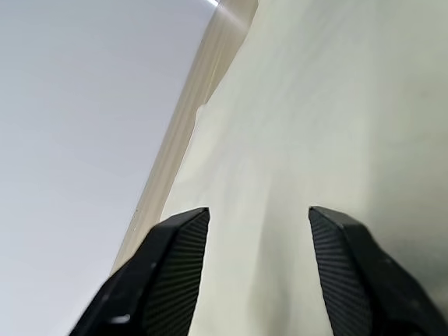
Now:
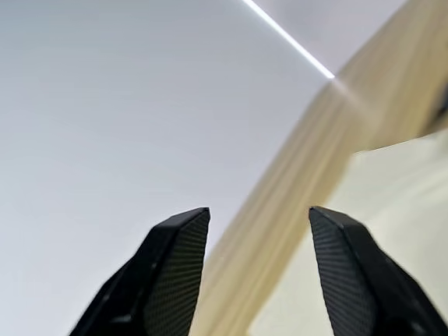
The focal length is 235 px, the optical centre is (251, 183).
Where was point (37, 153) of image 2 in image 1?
out of view
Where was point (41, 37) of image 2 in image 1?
out of view
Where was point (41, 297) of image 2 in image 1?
out of view
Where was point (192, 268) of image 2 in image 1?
on the gripper
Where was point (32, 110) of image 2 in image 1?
out of view
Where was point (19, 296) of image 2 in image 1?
out of view
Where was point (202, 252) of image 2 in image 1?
on the gripper
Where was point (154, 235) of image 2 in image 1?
on the gripper
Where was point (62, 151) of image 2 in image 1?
out of view
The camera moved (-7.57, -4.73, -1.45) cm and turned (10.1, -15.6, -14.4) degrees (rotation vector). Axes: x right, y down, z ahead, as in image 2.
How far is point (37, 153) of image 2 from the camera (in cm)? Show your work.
Same point in image 1: out of view, so can't triangulate
Depth by eye ≈ 54.4 cm
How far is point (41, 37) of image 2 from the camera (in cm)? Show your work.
Same point in image 1: out of view, so can't triangulate
Depth by eye ≈ 59.6 cm
